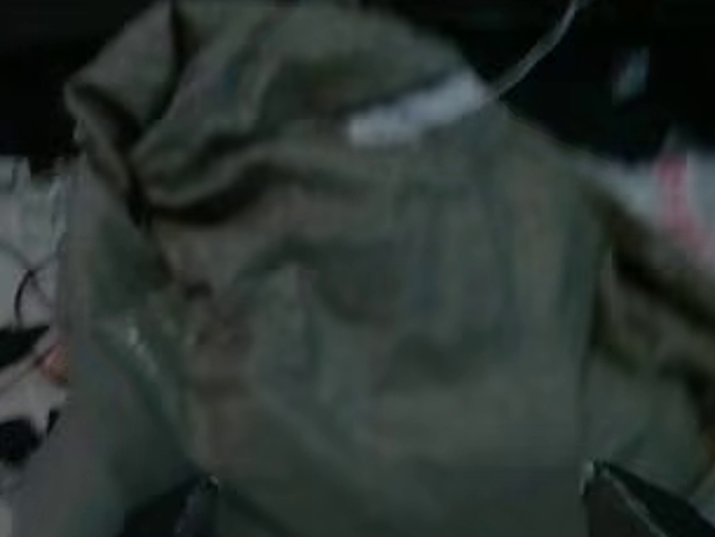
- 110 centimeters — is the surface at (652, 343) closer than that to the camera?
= Yes.
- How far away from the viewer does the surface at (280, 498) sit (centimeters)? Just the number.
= 62.7
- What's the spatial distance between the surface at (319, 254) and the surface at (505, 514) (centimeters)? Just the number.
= 22.0
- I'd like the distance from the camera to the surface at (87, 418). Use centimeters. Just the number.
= 71.5
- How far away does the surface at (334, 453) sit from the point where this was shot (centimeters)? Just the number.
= 62.3
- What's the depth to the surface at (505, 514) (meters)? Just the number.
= 0.641
